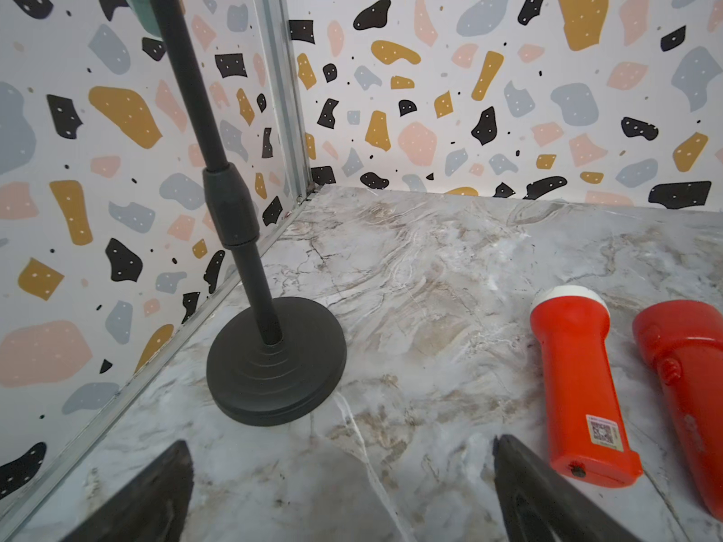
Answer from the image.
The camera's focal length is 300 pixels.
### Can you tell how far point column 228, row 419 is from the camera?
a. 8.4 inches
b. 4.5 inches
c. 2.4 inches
a

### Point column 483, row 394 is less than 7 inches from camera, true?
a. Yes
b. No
b

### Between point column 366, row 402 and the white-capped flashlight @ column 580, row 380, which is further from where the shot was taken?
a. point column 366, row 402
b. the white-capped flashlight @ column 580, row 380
a

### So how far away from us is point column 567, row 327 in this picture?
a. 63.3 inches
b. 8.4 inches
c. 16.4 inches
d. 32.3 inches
b

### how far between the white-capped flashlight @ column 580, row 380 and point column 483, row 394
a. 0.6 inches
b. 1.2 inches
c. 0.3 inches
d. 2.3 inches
d

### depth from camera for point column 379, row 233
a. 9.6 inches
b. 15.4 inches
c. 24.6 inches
b

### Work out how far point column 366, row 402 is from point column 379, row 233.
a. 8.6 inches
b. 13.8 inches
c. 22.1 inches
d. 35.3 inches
a

